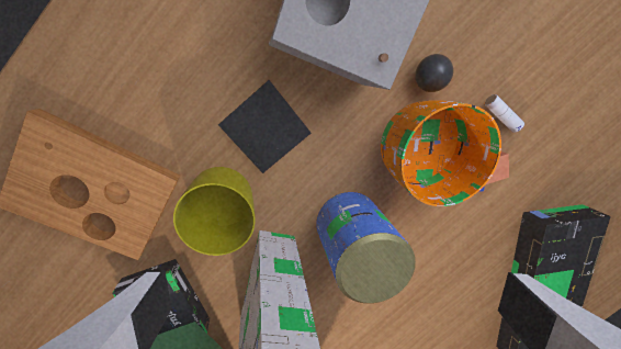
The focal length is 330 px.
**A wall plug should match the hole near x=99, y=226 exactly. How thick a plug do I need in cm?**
3.1

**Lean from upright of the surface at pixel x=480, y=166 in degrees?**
1

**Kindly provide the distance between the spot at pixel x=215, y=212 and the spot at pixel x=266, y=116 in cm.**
11.6

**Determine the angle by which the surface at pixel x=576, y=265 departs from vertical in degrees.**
90

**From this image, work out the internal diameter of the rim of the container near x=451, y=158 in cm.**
9.3

